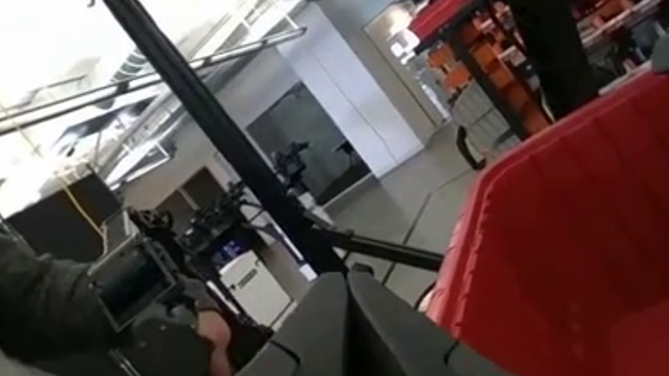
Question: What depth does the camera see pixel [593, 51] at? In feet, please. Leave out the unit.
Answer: 7.0

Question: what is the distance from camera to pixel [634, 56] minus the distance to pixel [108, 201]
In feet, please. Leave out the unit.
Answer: -1.8

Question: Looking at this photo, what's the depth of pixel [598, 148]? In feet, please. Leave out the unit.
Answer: 1.7

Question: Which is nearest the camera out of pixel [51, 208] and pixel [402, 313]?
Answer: pixel [402, 313]

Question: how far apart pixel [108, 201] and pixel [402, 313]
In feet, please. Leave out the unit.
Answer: 9.1

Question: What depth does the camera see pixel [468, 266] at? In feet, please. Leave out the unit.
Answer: 1.3

